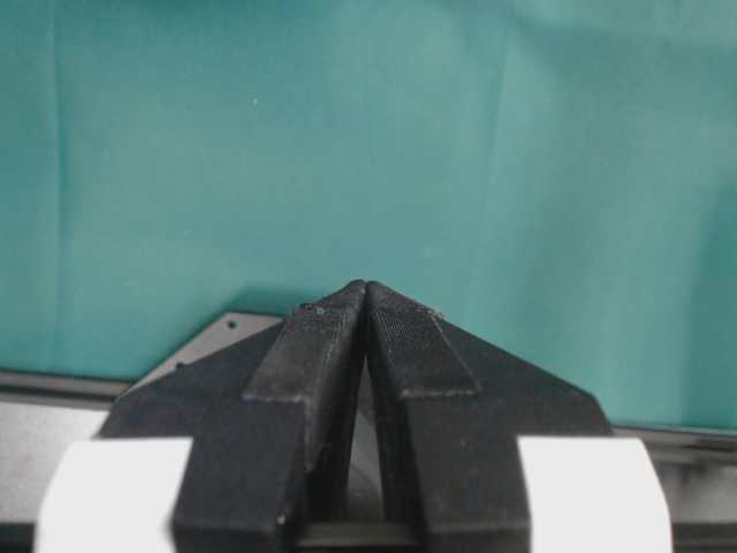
From the lens, the surface at [223, 264] is about 16.9 inches away.
The surface at [229, 114] lies at roughly 16.2 inches from the camera.
The estimated depth of the surface at [90, 232] from the camera is 16.6 inches.
The surface at [385, 209] lies at roughly 16.9 inches from the camera.
The range from the camera to the surface at [268, 89] is 16.1 inches.
